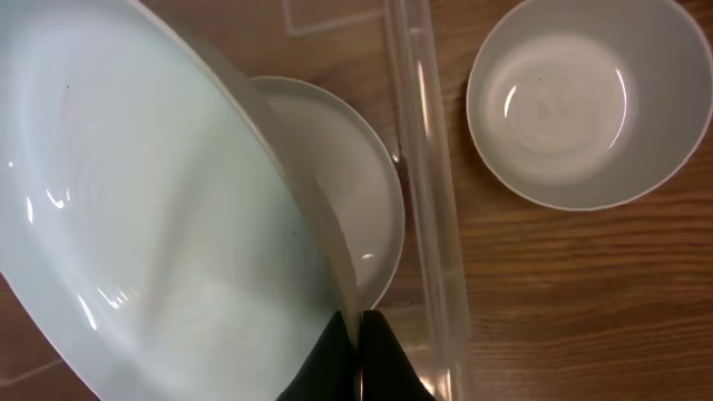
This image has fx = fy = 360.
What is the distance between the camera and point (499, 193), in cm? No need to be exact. Depth: 25 cm.
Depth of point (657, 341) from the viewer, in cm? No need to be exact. 24 cm or so.
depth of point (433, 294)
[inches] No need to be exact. The depth is 10 in.
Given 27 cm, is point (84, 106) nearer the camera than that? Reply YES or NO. YES
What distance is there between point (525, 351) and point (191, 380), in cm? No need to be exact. Close to 22 cm.
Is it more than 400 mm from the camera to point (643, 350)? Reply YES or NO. NO
